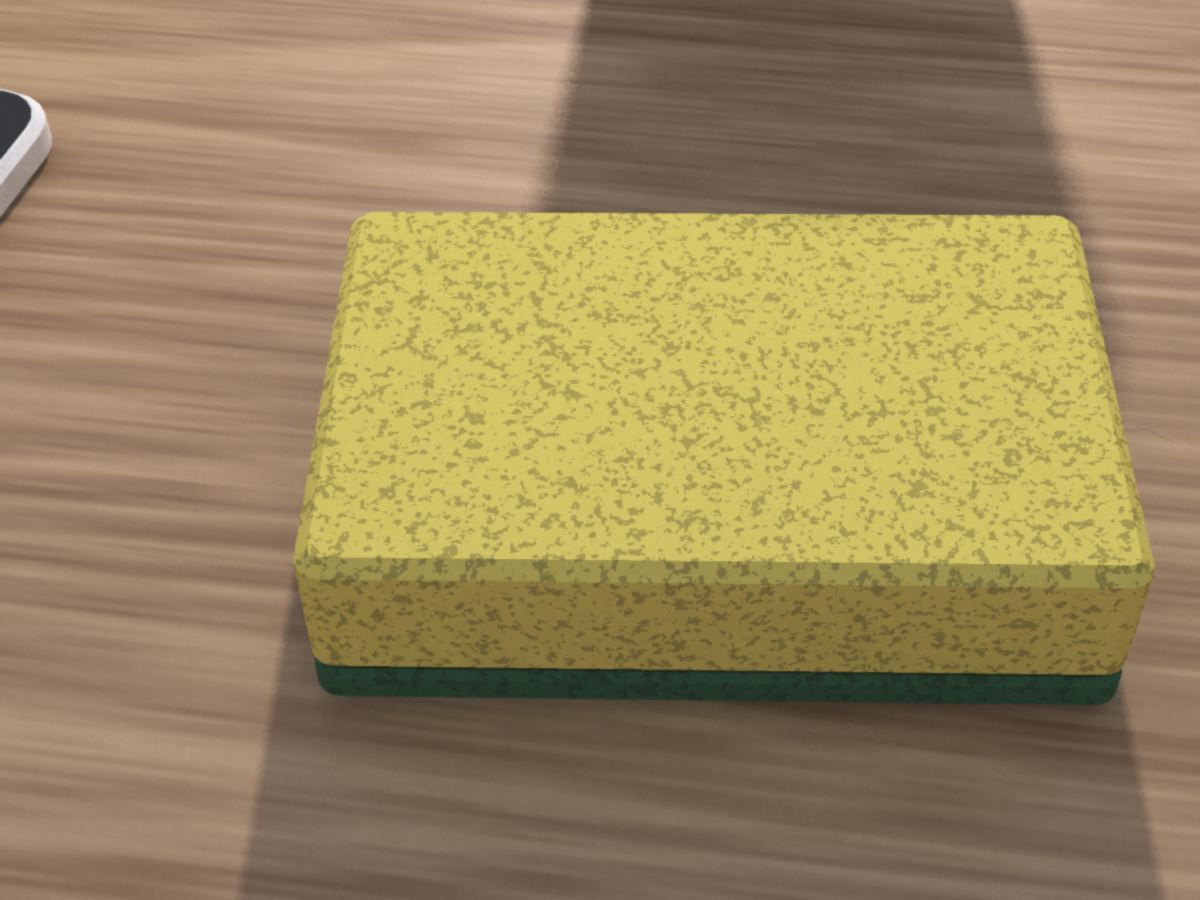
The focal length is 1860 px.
depth of the sponge seen at (x=720, y=462)
A) 0.244 metres B) 0.437 metres C) 0.782 metres D) 0.137 metres

A

How do the point at (x=593, y=314) and the point at (x=309, y=261) compare, which is closer to the camera?
A) the point at (x=593, y=314) B) the point at (x=309, y=261)

A

Please compare the point at (x=847, y=197) and the point at (x=979, y=735) and say which is nearer to the camera.
A) the point at (x=979, y=735) B) the point at (x=847, y=197)

A

